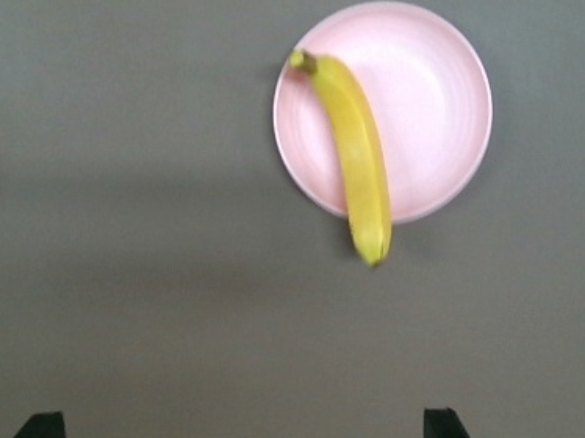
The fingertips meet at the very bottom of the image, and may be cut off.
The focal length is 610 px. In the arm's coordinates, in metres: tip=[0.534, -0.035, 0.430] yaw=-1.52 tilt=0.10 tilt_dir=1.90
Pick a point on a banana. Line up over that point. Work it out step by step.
Banana: at (349, 111)
Where the gripper would land: (312, 200)
Offset right in the image ≈ 0.033 m
Offset up in the image ≈ 0.082 m
Image right, in the arm's axes = (cos(yaw), sin(yaw)) = (cos(-1.52), sin(-1.52)) = (0.051, -0.999)
Image up, in the arm's axes = (-sin(yaw), cos(yaw)) = (0.999, 0.051)
Move = offset right × image right + offset up × image up = 0.033 × (0.051, -0.999) + 0.082 × (0.999, 0.051) = (0.084, -0.029) m
Target = tip + move = (0.534, -0.035) + (0.084, -0.029) = (0.618, -0.064) m
Length of the move = √(0.084² + (-0.029)²) = 0.089 m
Lined up before the move (within 0.02 m)? 0.089 ≥ 0.02, so no
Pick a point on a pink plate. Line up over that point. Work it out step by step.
Pink plate: at (423, 75)
Where the gripper would land: (312, 200)
Offset right in the image ≈ 0.101 m
Offset up in the image ≈ 0.114 m
Image right, in the arm's axes = (cos(yaw), sin(yaw)) = (cos(-1.52), sin(-1.52)) = (0.051, -0.999)
Image up, in the arm's axes = (-sin(yaw), cos(yaw)) = (0.999, 0.051)
Move = offset right × image right + offset up × image up = 0.101 × (0.051, -0.999) + 0.114 × (0.999, 0.051) = (0.119, -0.095) m
Target = tip + move = (0.534, -0.035) + (0.119, -0.095) = (0.653, -0.130) m
Length of the move = √(0.119² + (-0.095)²) = 0.152 m
Lined up before the move (within 0.02 m)? 0.152 ≥ 0.02, so no
